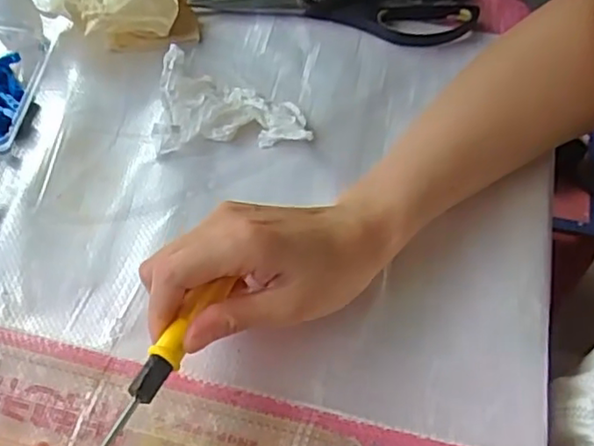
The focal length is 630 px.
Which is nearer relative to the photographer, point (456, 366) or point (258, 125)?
point (456, 366)

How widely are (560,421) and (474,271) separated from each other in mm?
98

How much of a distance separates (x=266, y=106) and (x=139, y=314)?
16.8 centimetres

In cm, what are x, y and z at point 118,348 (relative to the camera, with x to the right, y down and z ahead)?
(-10.4, 7.3, 35.3)

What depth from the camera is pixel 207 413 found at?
340 mm

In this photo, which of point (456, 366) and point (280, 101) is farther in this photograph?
point (280, 101)

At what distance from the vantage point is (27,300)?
0.365m

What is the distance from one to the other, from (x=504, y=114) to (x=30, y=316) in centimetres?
31.6

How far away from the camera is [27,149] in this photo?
435mm

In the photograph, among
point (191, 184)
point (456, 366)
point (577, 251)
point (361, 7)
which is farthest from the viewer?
point (577, 251)

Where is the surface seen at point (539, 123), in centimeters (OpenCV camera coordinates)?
(15.1, -6.3, 43.8)

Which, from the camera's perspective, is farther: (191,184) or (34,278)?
(191,184)

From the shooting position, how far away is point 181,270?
0.300 meters

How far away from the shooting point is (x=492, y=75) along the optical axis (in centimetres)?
43.0

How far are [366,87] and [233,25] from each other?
119 mm

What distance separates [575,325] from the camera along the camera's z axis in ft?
3.346

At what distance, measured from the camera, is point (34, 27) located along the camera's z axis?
0.470m

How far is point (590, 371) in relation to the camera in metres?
0.391

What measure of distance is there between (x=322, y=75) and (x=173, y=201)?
159 millimetres

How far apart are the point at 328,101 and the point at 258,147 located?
0.235ft

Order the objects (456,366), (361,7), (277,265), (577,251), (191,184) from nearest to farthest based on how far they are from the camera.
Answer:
(277,265) < (456,366) < (191,184) < (361,7) < (577,251)

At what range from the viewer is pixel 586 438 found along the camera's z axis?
37.5 cm

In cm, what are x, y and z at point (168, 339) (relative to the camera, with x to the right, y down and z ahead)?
(-6.5, 5.8, 30.8)
